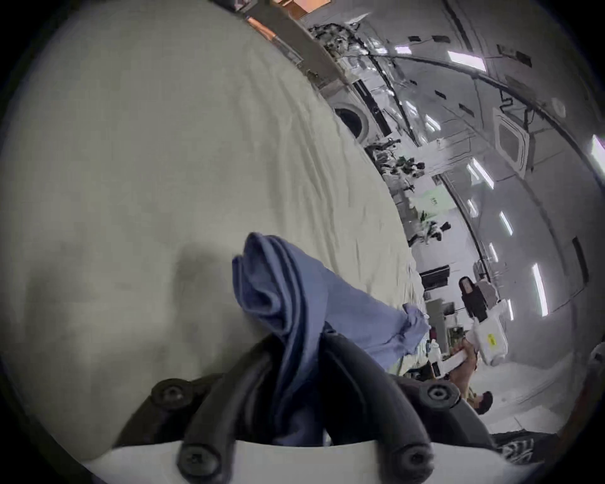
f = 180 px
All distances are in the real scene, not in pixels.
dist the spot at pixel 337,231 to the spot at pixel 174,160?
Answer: 0.267 m
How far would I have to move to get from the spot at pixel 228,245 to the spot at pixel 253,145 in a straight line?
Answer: 0.121 m
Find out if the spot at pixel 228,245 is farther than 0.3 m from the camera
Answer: no
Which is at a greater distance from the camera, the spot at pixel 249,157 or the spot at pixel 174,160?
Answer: the spot at pixel 249,157
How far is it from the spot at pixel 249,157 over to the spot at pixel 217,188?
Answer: 0.061 m
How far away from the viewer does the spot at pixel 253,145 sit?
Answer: 0.175 m
